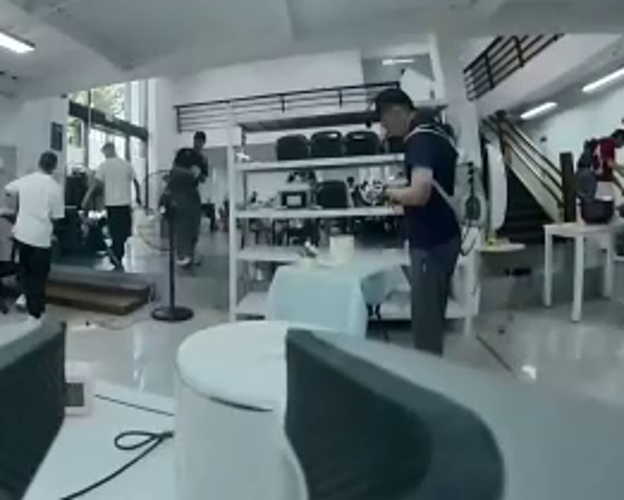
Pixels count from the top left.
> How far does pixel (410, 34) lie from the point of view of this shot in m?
3.27 meters
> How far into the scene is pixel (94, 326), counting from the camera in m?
2.83 meters
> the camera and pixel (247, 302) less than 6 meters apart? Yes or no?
yes
